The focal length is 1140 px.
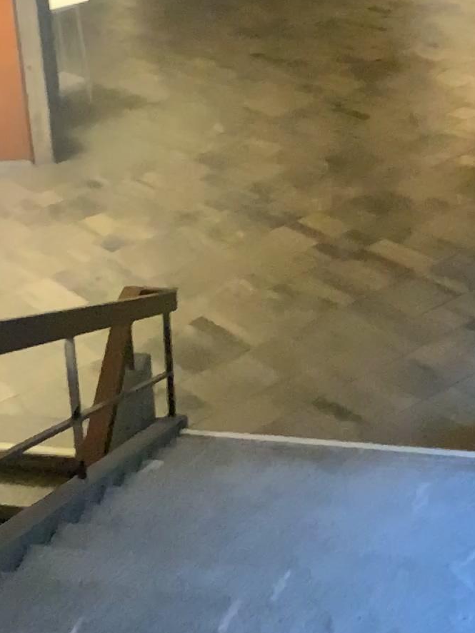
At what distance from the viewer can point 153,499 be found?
487 cm

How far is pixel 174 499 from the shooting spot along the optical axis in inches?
193

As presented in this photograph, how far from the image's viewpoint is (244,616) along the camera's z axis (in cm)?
349

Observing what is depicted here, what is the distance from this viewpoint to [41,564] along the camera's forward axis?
3.95 m

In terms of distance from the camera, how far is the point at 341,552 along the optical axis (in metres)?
4.27
